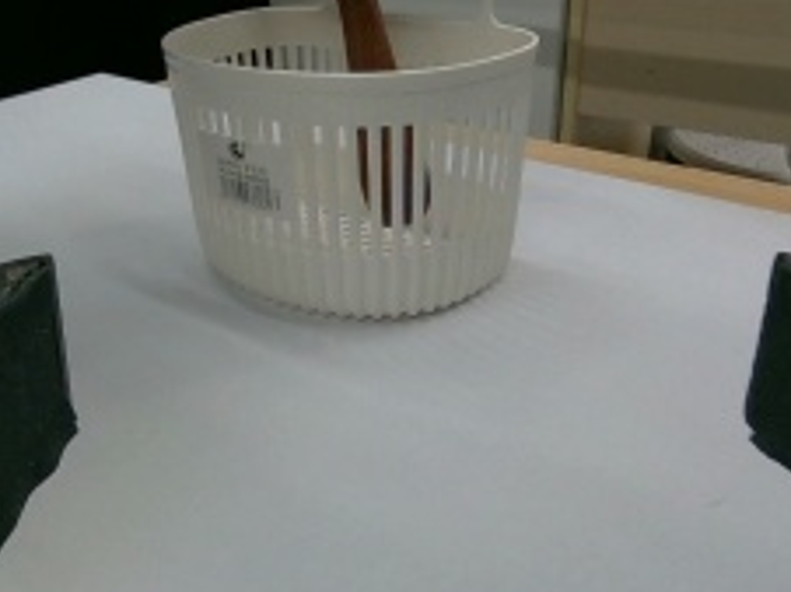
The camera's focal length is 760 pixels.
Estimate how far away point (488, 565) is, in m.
0.195
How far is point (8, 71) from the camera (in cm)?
110.9
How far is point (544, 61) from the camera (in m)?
1.501
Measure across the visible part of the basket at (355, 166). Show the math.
Physical span ≈ 15.6 cm
Edge pixels: (199, 229), (534, 47)
Span in pixels = √((534 − 199)² + (229 − 47)²) = 381 px
